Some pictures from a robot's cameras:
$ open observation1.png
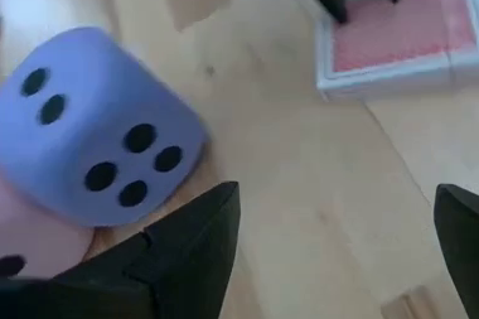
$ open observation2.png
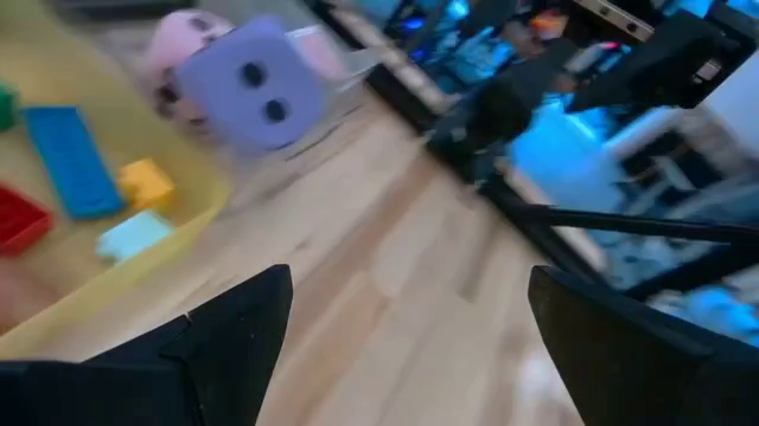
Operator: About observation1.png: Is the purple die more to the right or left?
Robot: left
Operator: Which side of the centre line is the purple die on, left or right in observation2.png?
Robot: left
